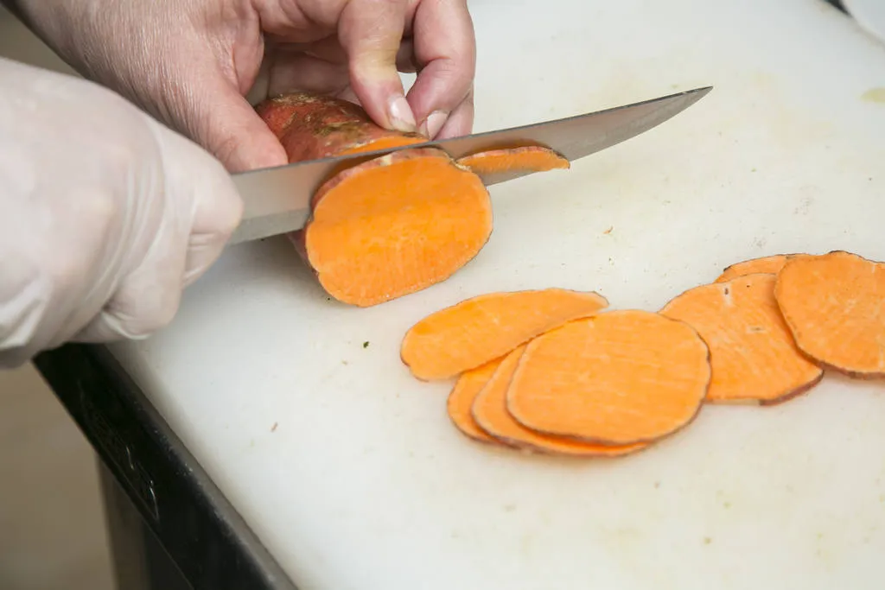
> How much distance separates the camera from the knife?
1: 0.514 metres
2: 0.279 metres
1
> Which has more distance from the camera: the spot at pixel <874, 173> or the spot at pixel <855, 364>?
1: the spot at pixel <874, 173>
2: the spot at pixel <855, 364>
1
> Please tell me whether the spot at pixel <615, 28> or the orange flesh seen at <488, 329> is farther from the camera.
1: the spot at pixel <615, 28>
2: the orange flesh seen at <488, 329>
1
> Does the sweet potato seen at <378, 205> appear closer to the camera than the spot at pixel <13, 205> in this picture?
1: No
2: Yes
1
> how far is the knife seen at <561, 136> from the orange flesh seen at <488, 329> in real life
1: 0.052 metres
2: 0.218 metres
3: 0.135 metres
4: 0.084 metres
4
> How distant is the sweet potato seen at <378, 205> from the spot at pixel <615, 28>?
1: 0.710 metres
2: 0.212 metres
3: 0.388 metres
2
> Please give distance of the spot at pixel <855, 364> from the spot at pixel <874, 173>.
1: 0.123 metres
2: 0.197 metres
1
